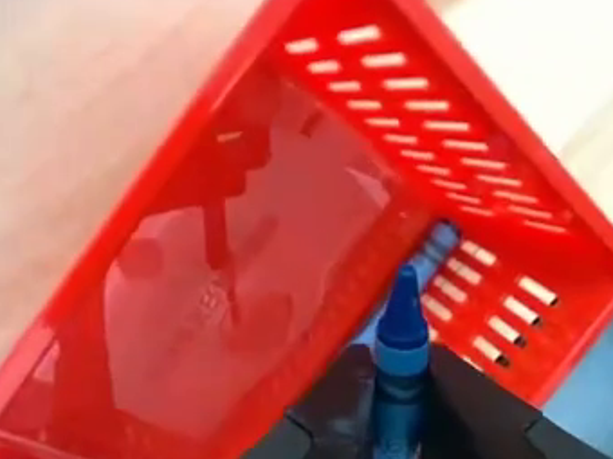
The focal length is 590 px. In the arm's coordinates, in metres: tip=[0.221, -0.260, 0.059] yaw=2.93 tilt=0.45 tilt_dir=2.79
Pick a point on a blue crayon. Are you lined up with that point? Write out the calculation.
Blue crayon: at (397, 377)
Spot straight below the gripper: (279, 255)
Gap right in the image ≈ -0.008 m, ignoring height (the point only appears right of the landing spot because of the viewpoint)
Gap up in the image ≈ 0.009 m, ignoring height (the point only appears below the landing spot because of the viewpoint)
Image right, in the arm's axes = (cos(yaw), sin(yaw)) = (cos(2.93), sin(2.93)) = (-0.978, 0.210)
Image up, in the arm's axes = (-sin(yaw), cos(yaw)) = (-0.210, -0.978)
Move = gap right × image right + gap up × image up = -0.008 × (-0.978, 0.210) + 0.009 × (-0.210, -0.978) = (0.006, -0.010) m
New position = tip + move = (0.221, -0.260) + (0.006, -0.010) = (0.227, -0.270) m
Distance to move = √(0.006² + (-0.010)²) = 0.012 m
Lined up (within 0.02 m)? 0.012 < 0.02, so yes
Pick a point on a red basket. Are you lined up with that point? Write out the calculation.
Red basket: at (521, 251)
Spot straight below the gripper: (279, 255)
Gap right in the image ≈ 0.061 m
Gap up in the image ≈ 0.002 m
Image right, in the arm's axes = (cos(yaw), sin(yaw)) = (cos(2.93), sin(2.93)) = (-0.978, 0.210)
Image up, in the arm's axes = (-sin(yaw), cos(yaw)) = (-0.210, -0.978)
Move = gap right × image right + gap up × image up = 0.061 × (-0.978, 0.210) + 0.002 × (-0.210, -0.978) = (-0.060, 0.011) m
New position = tip + move = (0.221, -0.260) + (-0.060, 0.011) = (0.161, -0.249) m
Distance to move = √((-0.060)² + 0.011²) = 0.061 m
Lined up (within 0.02 m)? 0.061 ≥ 0.02, so no
